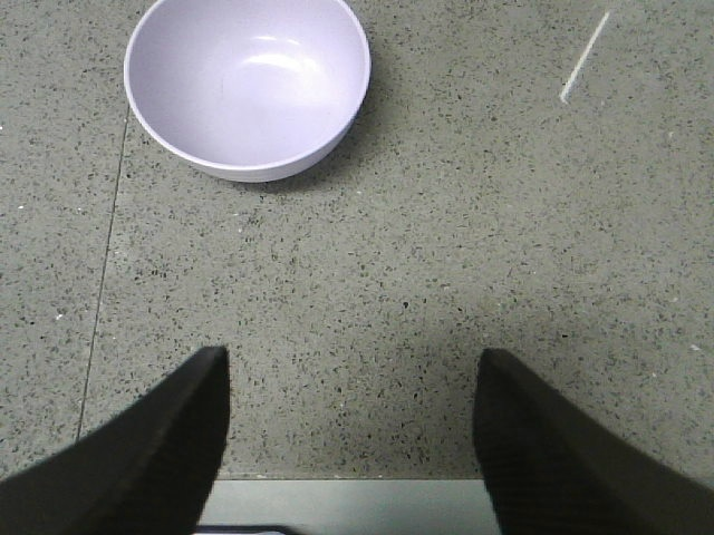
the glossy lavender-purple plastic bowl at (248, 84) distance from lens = 35.1 cm
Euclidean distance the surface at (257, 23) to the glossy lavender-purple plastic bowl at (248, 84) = 3.6 cm
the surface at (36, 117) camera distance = 35.3 cm
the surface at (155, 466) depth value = 7.8 cm
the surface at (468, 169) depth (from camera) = 34.7 cm
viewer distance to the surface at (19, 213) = 33.2 cm
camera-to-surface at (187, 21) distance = 32.8 cm
